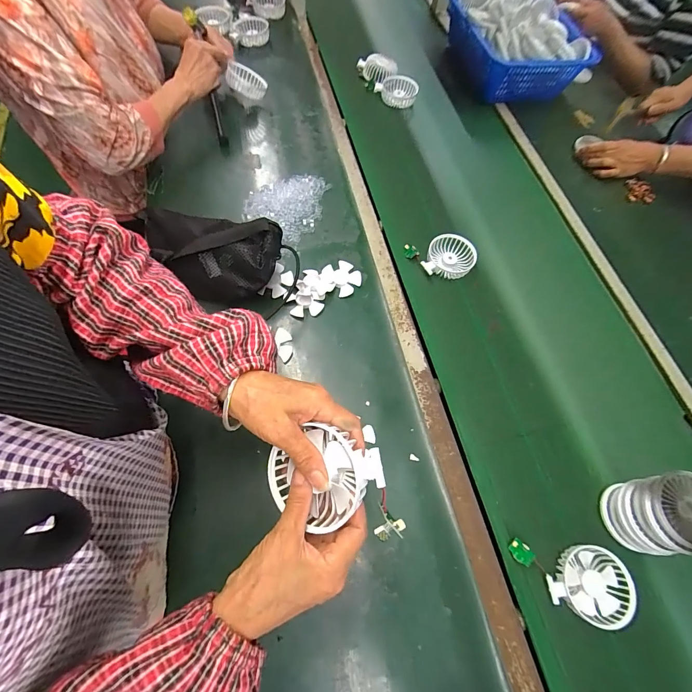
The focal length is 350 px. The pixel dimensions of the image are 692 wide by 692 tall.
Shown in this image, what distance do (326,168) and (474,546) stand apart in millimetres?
730

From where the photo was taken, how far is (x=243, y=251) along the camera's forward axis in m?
0.531

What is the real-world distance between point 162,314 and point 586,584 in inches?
23.56

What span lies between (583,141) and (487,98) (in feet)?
0.777

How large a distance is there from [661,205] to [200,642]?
0.984 metres

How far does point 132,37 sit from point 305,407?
2.813 ft

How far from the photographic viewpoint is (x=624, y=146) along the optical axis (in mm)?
709

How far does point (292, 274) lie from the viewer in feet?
2.067

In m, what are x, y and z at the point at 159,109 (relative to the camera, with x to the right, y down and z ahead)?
(-0.361, -0.459, 0.677)

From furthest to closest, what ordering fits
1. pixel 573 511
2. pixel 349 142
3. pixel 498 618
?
pixel 349 142 > pixel 573 511 > pixel 498 618

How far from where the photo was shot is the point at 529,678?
0.419 m

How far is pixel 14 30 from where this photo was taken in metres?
0.501

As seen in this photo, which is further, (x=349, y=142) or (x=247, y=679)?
(x=349, y=142)

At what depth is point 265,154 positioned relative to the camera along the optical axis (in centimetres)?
76.2

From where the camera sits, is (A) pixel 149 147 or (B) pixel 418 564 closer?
(B) pixel 418 564

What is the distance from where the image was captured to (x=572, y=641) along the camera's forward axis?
17.26 inches

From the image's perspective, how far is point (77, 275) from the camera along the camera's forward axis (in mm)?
295

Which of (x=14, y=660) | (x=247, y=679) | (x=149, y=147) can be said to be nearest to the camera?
(x=14, y=660)

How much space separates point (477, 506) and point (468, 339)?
0.863 ft

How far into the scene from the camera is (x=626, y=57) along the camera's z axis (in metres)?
0.859

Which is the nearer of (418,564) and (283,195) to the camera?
(418,564)

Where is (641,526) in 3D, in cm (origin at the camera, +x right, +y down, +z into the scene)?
(37.5, 22.9, 44.4)

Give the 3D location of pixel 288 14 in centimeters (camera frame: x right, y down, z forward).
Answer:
(-15.7, -90.4, 95.3)
